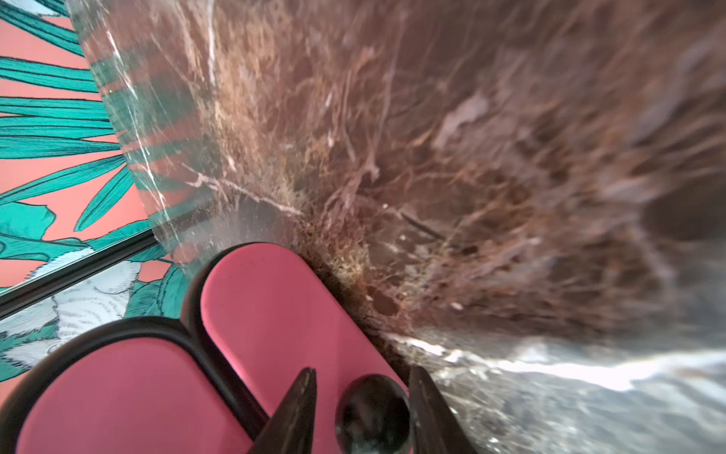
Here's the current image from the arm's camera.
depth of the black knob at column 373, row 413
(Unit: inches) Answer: 3.7 in.
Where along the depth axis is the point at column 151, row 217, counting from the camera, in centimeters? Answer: 48.1 cm, roughly.
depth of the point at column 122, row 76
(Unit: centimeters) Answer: Somewhere near 20.9 cm.
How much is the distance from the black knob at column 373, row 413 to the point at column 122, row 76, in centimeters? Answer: My estimate is 29.4 cm.
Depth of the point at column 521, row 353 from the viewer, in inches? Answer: About 3.2 in.
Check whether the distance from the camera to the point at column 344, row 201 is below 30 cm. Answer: Yes
